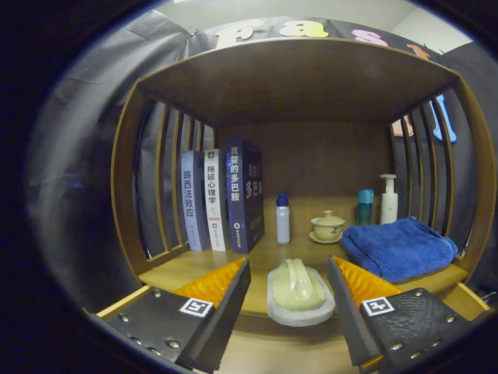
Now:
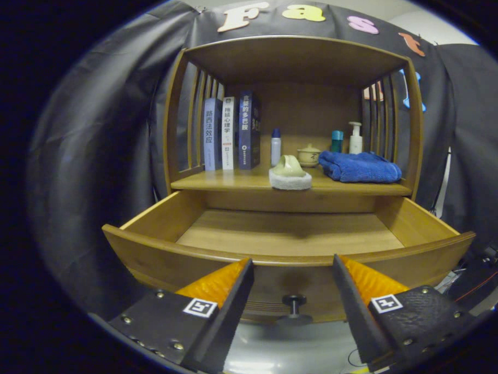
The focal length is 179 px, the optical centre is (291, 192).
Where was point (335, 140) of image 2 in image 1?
[362, 203]
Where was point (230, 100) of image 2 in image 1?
[214, 154]
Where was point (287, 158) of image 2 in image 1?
[292, 270]
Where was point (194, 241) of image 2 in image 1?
hidden
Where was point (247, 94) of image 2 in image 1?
[236, 145]
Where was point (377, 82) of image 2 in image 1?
[413, 111]
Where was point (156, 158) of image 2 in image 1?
[144, 218]
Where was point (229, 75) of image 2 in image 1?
[216, 113]
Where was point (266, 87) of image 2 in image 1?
[266, 130]
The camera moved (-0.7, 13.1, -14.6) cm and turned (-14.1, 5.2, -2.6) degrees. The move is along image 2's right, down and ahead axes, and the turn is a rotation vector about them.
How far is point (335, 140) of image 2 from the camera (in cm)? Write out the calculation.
In image 1: (362, 203)
Lens distortion: too large to triangulate
Depth by eye ≈ 55.9 cm
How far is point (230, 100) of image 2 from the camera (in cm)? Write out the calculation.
In image 1: (214, 154)
Lens distortion: too large to triangulate
Depth by eye ≈ 43.8 cm
